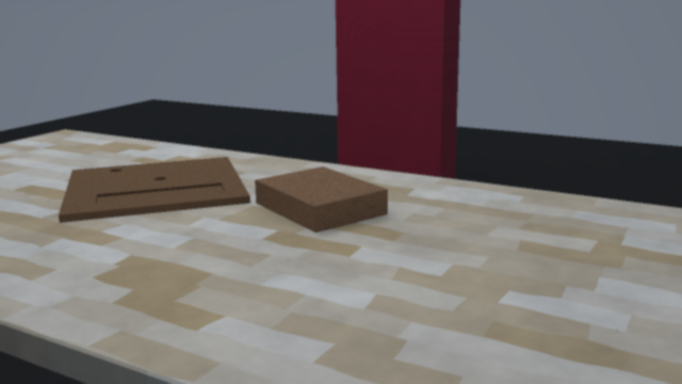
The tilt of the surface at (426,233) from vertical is 90°.
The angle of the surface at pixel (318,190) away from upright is 90°.
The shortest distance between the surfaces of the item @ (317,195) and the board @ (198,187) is 0.007 m.
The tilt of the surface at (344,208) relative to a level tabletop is 90°.
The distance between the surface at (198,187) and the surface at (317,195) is 0.198 m.
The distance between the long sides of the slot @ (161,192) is 0.039 m.
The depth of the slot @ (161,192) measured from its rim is 0.004 m.
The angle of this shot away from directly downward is 73°.
